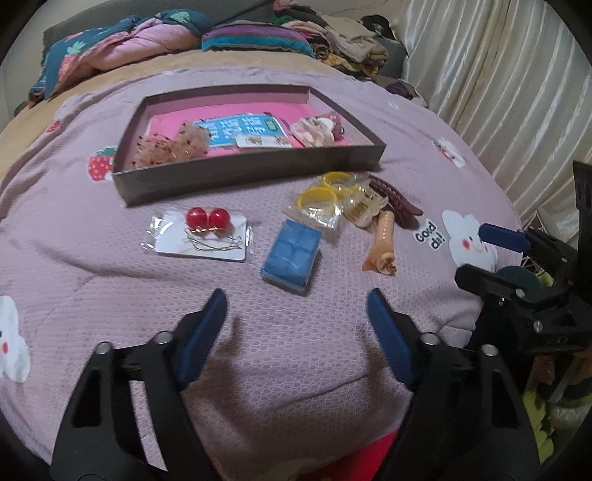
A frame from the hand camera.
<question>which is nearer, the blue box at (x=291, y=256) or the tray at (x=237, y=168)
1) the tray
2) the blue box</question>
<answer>2</answer>
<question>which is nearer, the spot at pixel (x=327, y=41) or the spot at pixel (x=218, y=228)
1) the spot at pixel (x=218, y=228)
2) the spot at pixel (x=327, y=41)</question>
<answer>1</answer>
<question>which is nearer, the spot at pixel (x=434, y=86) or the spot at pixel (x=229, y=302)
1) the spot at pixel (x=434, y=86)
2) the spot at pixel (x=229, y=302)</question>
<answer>2</answer>
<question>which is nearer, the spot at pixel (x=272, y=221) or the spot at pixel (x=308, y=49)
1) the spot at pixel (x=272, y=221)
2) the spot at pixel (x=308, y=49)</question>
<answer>1</answer>
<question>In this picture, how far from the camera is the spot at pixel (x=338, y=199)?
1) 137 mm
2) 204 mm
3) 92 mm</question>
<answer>2</answer>
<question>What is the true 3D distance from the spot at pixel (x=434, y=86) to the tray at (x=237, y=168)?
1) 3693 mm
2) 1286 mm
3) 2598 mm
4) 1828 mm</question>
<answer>4</answer>
